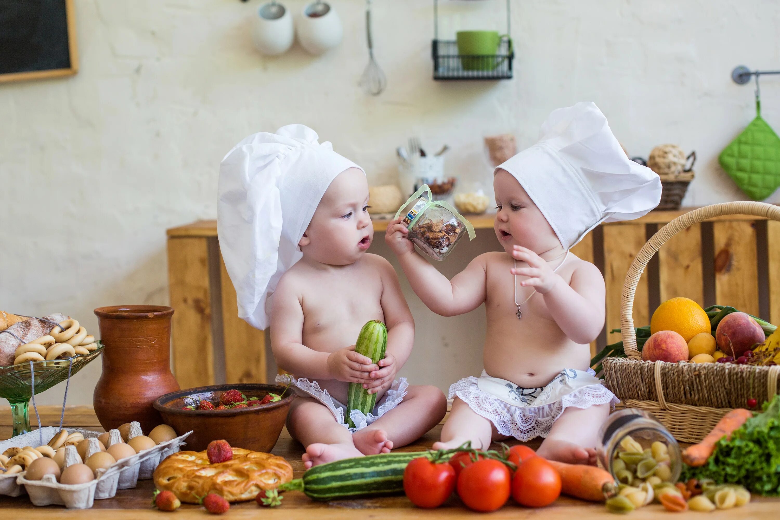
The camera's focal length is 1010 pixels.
**Check which is bigger: the white chef hat at (270,209) or the clay jug.
(A) the white chef hat
(B) the clay jug**
A

**How long is the brown ceramic bowl at (228,420) from one end to the other?
(A) 0.18m
(B) 0.10m**
A

**Estimate how far from the lens the striped zucchini at (356,476) is.
(A) 0.79m
(B) 1.36m
(C) 0.46m**
B

